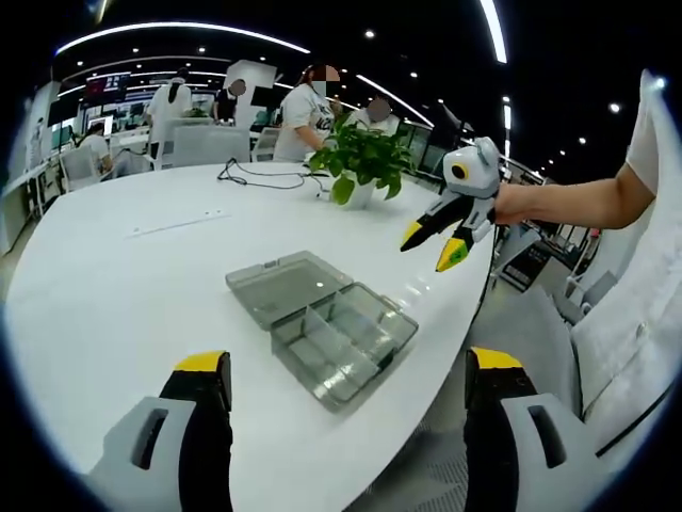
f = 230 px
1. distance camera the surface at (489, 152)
~0.227 m
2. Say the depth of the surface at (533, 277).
~2.184 m
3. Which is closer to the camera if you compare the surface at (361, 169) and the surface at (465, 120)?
The surface at (361, 169)
